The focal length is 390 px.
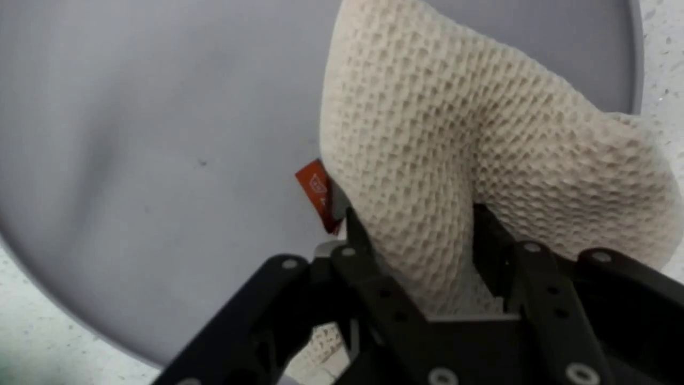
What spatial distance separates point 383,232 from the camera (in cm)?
13.8

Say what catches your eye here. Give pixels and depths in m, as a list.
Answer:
- gray plate (133, 213): 0.176 m
- beige paper towel (395, 107): 0.129 m

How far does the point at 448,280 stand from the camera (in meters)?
0.14

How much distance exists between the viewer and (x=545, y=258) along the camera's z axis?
0.11m

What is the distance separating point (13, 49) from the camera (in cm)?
14.3

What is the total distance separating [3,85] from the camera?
147mm

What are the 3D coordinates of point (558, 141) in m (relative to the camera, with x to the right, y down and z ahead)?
(0.073, -0.016, 0.134)

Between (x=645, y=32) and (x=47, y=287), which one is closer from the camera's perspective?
(x=645, y=32)

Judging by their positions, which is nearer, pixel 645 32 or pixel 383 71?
pixel 383 71

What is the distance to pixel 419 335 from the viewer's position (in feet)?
0.26

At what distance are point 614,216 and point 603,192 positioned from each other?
13mm

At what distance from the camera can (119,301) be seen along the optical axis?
7.50 inches

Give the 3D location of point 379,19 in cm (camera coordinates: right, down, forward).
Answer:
(1.1, -5.4, 12.5)

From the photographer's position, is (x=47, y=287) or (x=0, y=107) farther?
(x=47, y=287)

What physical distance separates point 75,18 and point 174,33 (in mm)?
35

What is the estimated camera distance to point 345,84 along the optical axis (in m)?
0.13

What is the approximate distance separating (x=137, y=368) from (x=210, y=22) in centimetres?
19.3

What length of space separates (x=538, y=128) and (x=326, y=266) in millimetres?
87
